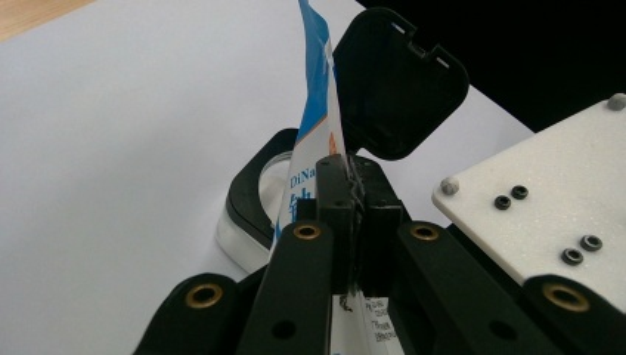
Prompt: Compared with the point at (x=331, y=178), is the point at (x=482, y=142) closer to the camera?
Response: no

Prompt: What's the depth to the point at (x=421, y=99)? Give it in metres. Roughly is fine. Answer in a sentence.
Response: In this image, the depth of the point at (x=421, y=99) is roughly 0.18 m.

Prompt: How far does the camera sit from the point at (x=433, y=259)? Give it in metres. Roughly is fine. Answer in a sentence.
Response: The distance between the lens and the point at (x=433, y=259) is 0.07 m.

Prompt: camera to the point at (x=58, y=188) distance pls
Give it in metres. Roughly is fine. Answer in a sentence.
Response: Looking through the camera, the point at (x=58, y=188) is about 0.22 m away.

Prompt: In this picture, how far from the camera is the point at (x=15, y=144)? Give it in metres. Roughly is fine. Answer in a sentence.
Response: Relative to the camera, the point at (x=15, y=144) sits at a depth of 0.22 m.

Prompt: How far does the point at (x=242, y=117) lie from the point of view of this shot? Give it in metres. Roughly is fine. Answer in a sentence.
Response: The camera sees the point at (x=242, y=117) at a depth of 0.30 m.

